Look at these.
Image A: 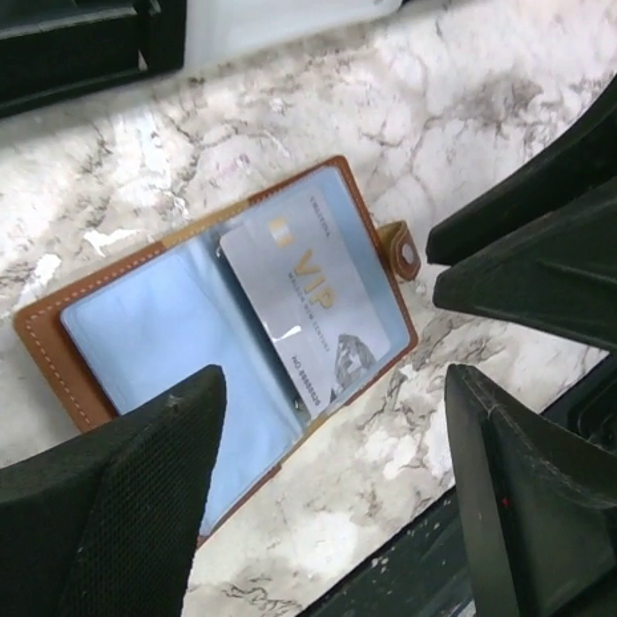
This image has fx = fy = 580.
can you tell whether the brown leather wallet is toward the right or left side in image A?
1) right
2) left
2

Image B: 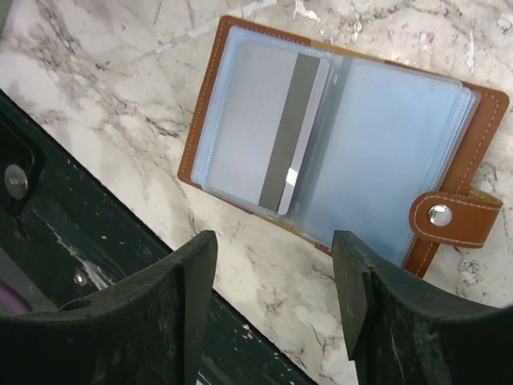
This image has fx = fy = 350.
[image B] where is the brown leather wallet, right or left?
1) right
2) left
1

